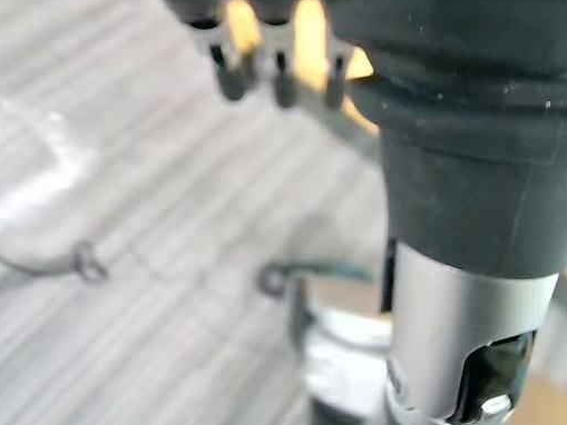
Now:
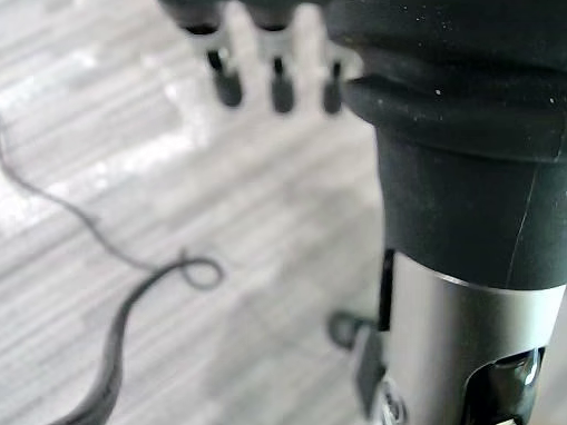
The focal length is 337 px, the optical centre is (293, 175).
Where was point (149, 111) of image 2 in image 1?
[17, 156]
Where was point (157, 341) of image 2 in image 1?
[63, 391]
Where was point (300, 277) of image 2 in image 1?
[207, 282]
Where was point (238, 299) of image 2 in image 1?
[147, 322]
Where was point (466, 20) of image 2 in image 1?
on the gripper
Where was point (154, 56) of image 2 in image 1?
[11, 100]
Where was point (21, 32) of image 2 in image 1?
out of view
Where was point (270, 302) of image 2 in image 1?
[180, 314]
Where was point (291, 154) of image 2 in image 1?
[178, 166]
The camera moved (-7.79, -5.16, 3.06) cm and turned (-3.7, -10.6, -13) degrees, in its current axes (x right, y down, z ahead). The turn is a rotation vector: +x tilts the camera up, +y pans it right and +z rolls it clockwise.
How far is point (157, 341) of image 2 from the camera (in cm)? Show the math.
In image 1: (63, 391)
Lens distortion: small
Corrected for the turn = (63, 391) rotated by (3.7, 10.6, 13) degrees = (117, 299)
Parallax in y = 299 - 341 = -42 px
Pixels from centre = 299 - 175 = 124 px
Depth = (focal length * move down - pixels from centre * move ahead) / parallax = (337 * (-5.16) - 124 * 3.06) / (-42) = (-1738.92 - 379.44) / (-42) = -2118.36 / (-42) = 50.4 cm
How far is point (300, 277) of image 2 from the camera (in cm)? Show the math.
In image 1: (207, 282)
Lens distortion: small
Corrected for the turn = (207, 282) rotated by (3.7, 10.6, 13) degrees = (253, 241)
Parallax in x = 253 - 300 = -47 px
Pixels from centre = 253 - 293 = -40 px
Depth = (focal length * move right - pixels from centre * move ahead) / parallax = (337 * (-7.79) - (-40) * 3.06) / (-47) = (-2625.23 - (-122.4)) / (-47) = -2502.83 / (-47) = 53.3 cm
